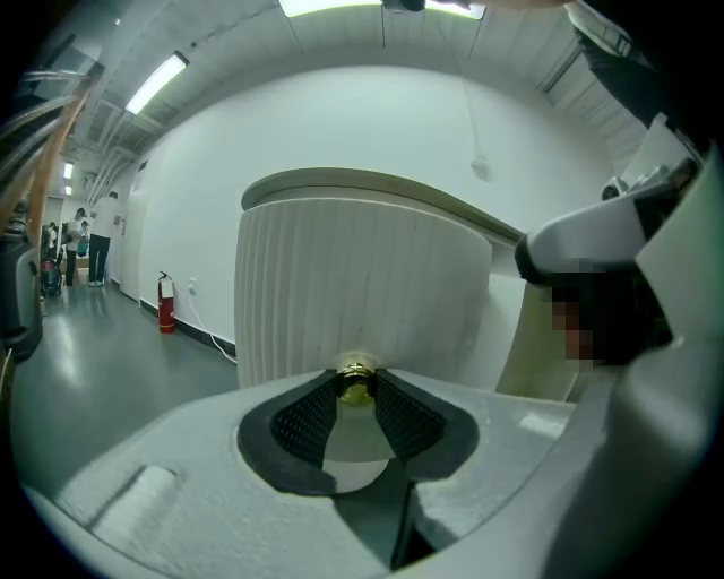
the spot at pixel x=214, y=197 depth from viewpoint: 89.2 centimetres
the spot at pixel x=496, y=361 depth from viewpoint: 79.6 centimetres
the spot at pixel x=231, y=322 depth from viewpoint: 94.4 centimetres
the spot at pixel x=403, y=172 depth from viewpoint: 75.4 centimetres
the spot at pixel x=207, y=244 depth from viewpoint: 92.1 centimetres
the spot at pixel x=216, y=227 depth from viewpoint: 90.4 centimetres
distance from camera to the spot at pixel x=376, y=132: 74.7 centimetres
